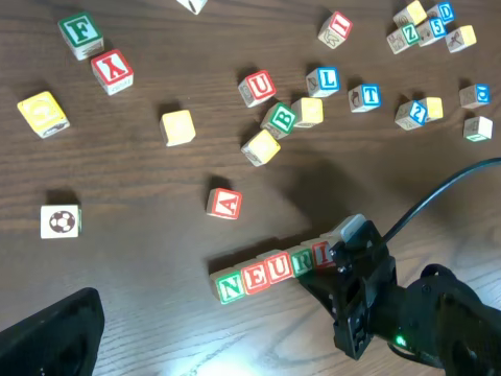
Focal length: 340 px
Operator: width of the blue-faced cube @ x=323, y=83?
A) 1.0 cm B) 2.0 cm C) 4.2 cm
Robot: C
